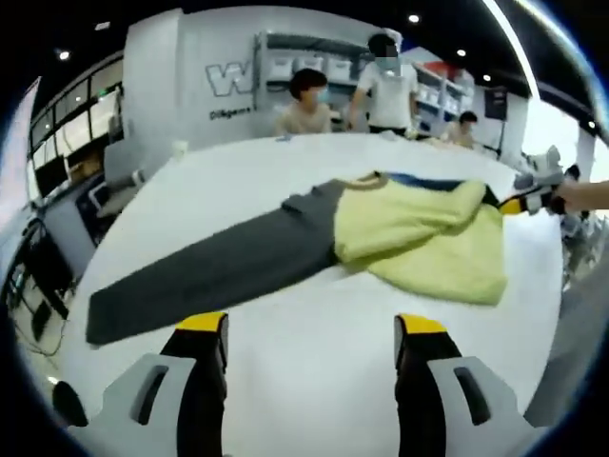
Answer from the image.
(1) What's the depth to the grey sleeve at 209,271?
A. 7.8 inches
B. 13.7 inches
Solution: A.
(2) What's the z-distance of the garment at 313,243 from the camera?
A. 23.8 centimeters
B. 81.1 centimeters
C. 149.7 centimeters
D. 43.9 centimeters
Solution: A.
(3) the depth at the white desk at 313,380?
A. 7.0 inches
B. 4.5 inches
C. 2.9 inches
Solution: B.
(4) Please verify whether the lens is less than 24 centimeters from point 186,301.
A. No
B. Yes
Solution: B.
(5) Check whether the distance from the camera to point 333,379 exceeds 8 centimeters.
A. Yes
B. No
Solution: A.
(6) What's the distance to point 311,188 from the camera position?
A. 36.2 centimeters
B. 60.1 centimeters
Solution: A.
